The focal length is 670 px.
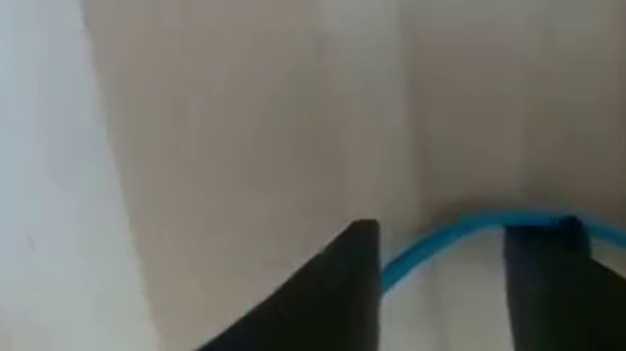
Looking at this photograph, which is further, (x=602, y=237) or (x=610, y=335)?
(x=602, y=237)

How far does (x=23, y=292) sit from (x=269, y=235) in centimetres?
5.6

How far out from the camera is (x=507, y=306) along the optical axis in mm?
99

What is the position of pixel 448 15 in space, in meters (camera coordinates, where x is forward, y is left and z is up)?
(0.088, -0.018, 0.022)

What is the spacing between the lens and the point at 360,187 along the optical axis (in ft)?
0.335

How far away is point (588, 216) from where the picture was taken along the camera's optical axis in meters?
0.090

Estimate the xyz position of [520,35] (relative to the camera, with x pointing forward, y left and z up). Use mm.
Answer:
(85, -28, 19)

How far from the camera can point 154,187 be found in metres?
0.114

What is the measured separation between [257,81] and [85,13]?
0.032 m

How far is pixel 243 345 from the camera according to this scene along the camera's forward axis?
0.222 feet

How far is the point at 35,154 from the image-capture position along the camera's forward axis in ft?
0.400

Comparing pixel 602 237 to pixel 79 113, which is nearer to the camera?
pixel 602 237

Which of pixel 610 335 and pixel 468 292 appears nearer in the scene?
pixel 610 335

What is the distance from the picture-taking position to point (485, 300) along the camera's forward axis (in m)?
0.100

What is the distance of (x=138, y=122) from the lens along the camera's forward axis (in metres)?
0.112

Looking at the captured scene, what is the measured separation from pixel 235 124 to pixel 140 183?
21 millimetres

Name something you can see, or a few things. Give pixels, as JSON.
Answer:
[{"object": "blue band", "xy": [475, 224]}]

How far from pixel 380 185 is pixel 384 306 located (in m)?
0.021
